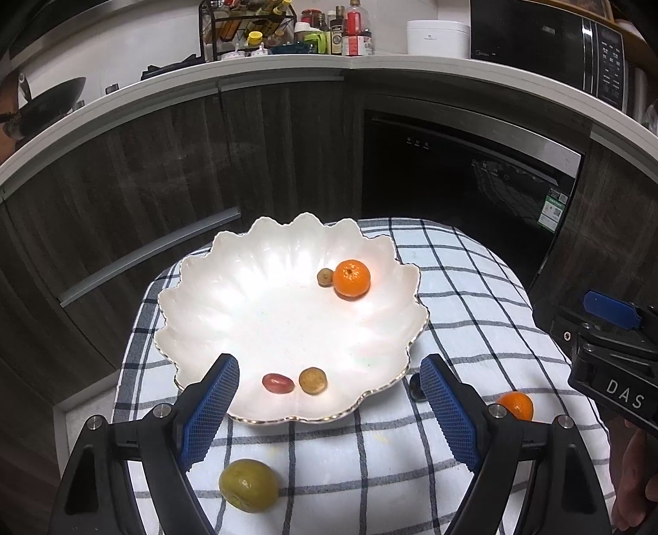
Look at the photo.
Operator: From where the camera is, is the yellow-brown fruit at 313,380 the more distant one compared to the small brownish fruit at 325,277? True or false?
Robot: False.
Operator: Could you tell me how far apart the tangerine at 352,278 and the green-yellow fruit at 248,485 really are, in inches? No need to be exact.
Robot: 10 inches.
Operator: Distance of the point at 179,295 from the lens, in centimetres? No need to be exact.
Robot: 27 centimetres.
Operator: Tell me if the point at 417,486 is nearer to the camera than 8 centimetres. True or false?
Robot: False.
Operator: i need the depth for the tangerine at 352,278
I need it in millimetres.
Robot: 314 millimetres.
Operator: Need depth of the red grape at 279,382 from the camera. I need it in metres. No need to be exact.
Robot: 0.23 metres.
